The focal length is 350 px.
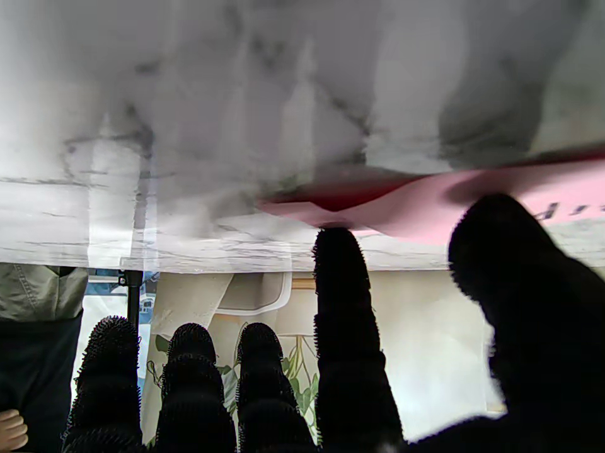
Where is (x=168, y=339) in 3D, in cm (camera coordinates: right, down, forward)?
(-24.3, 20.5, 60.1)

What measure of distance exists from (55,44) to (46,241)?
8.01 inches

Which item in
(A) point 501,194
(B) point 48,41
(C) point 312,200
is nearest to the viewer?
(B) point 48,41

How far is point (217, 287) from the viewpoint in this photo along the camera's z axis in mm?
610

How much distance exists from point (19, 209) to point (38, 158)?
62 mm

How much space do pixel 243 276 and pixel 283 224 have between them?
0.471m

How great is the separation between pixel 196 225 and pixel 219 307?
49.3cm

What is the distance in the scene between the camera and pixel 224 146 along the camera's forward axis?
0.063m

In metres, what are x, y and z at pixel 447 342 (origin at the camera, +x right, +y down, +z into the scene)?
(0.188, 0.152, 0.466)

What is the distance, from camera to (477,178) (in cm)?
8.2

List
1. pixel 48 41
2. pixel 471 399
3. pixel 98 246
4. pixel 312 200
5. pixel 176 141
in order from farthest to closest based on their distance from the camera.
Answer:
pixel 471 399
pixel 98 246
pixel 312 200
pixel 176 141
pixel 48 41

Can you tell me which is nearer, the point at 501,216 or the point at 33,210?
the point at 501,216

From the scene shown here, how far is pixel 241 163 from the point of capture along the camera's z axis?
0.072m

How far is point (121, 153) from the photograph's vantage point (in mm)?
65

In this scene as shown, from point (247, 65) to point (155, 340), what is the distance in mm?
672

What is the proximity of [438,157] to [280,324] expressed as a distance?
48.6 cm

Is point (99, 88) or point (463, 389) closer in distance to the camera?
point (99, 88)

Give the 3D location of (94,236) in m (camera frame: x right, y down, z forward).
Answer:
(-0.108, 0.005, 0.170)

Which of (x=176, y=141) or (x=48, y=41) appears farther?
(x=176, y=141)

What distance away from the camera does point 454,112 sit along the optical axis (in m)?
0.053

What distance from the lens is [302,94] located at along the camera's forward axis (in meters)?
0.047

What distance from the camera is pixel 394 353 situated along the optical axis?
470 mm

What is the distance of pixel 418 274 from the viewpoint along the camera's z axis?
472 mm
